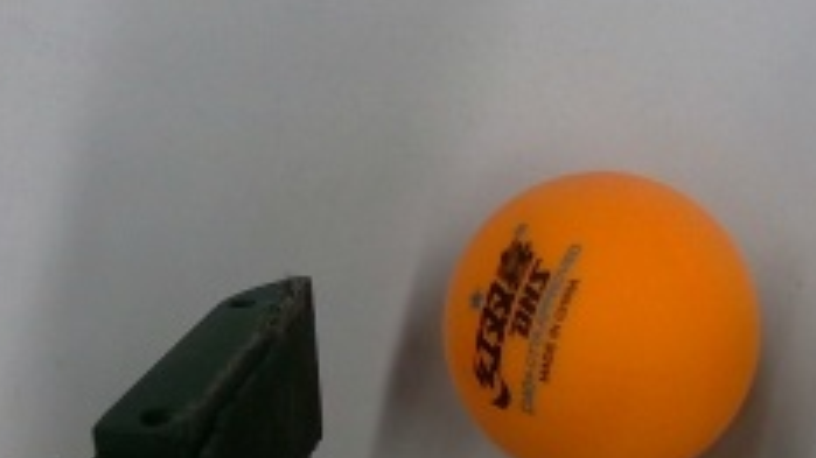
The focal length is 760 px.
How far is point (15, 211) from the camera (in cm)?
14.4
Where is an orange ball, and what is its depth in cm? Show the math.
Position in the image: (604, 330)
Endpoints: (490, 216), (713, 439)
Apparent span = √((713 − 490)² + (439 − 216)²) = 315 px
True span ≈ 3.5 cm
Distance = focal length × true span ÷ apparent span = 760 × 3.5 ÷ 315 = 8.4 cm
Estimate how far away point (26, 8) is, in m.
0.147
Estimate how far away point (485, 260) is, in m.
0.082
